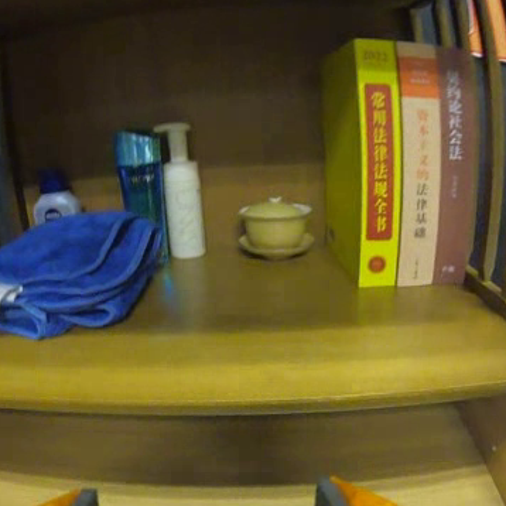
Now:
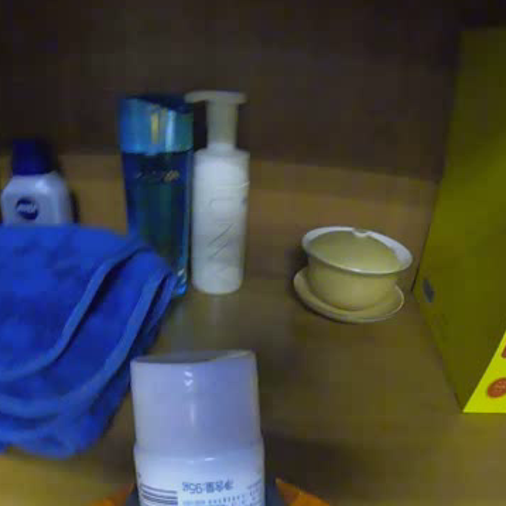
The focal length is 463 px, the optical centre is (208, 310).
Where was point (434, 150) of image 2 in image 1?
[317, 143]
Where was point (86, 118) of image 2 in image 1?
[87, 156]
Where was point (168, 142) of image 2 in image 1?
[146, 157]
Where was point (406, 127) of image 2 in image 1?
[292, 133]
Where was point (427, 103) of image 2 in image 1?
[303, 115]
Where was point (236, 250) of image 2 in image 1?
[198, 226]
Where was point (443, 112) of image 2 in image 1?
[314, 119]
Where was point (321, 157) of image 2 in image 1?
[242, 161]
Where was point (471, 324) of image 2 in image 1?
[351, 234]
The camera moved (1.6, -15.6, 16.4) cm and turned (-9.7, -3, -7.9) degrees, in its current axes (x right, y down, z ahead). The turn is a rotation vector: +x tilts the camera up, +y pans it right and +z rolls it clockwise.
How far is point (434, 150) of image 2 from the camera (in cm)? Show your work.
Match in image 1: (317, 143)
Lens distortion: too large to triangulate
Depth ~ 32.3 cm
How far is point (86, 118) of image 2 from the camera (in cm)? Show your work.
Match in image 1: (87, 156)
Lens distortion: too large to triangulate
Depth ~ 36.0 cm
